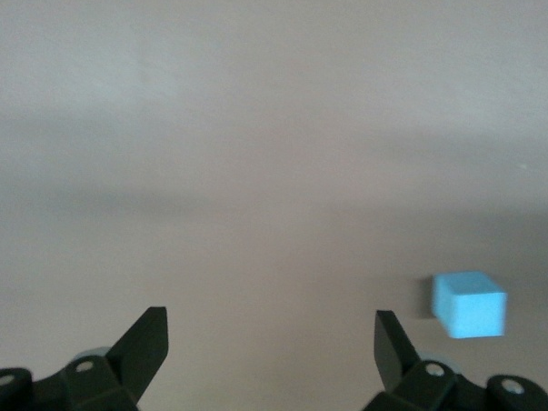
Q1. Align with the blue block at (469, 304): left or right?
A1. I'd say right.

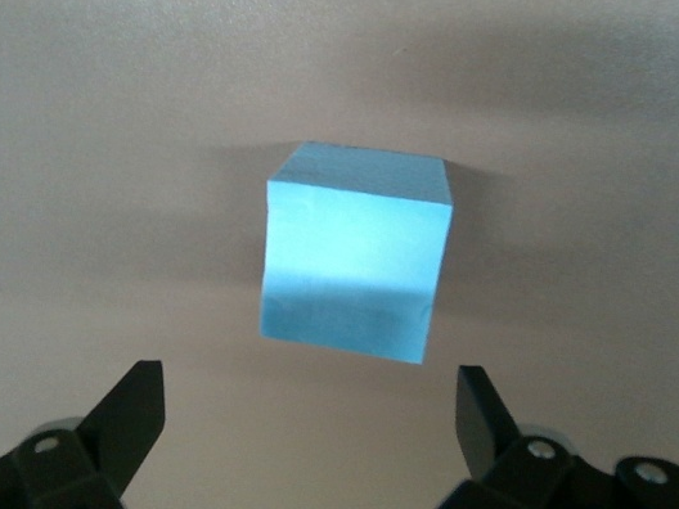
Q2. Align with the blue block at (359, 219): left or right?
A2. I'd say right.

